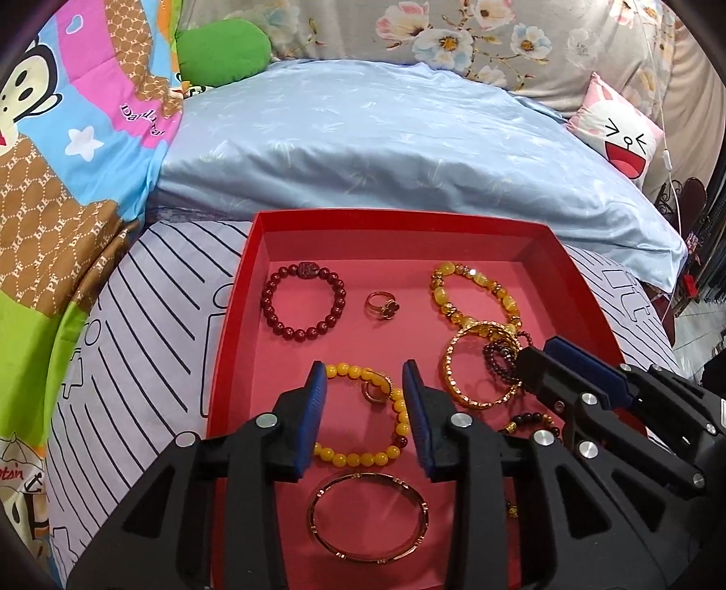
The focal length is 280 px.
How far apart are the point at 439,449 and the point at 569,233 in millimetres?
431

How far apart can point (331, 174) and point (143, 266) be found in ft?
0.735

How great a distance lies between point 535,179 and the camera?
30.7 cm

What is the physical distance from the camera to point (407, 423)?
0.142 m

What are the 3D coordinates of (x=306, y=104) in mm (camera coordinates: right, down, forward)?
(-97, -322, 386)

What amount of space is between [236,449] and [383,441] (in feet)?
0.324

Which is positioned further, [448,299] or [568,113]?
[568,113]

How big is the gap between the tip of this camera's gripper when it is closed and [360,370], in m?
0.032

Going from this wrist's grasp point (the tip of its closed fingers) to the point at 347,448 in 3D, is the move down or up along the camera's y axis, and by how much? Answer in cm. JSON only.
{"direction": "down", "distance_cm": 4.9}

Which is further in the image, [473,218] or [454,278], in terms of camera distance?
[454,278]

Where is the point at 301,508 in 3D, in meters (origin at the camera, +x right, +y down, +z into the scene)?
(-0.033, 0.112, 0.112)

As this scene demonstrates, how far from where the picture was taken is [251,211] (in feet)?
1.048

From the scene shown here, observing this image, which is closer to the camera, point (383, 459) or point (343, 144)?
point (383, 459)

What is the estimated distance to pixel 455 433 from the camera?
0.234 feet

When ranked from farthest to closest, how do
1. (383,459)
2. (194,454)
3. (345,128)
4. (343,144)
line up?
(345,128) → (343,144) → (383,459) → (194,454)

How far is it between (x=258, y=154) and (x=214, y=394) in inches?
10.57

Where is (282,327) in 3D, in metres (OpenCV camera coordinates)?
(-0.052, 0.021, 0.173)

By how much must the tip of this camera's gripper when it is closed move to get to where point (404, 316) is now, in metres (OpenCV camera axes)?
(0.028, -0.020, 0.062)

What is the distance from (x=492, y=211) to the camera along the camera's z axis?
12.94 inches

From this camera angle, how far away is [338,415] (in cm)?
14.7

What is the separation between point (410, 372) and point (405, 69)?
98.5 centimetres

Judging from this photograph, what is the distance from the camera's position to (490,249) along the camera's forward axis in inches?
8.68

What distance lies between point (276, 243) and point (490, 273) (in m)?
0.177

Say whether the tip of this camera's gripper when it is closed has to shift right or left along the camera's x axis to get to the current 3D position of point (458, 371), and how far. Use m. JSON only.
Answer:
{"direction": "right", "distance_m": 0.062}

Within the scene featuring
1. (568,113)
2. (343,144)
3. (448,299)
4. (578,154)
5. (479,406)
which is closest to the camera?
(479,406)

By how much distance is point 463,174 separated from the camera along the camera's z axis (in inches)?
11.58

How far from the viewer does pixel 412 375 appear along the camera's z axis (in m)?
0.107
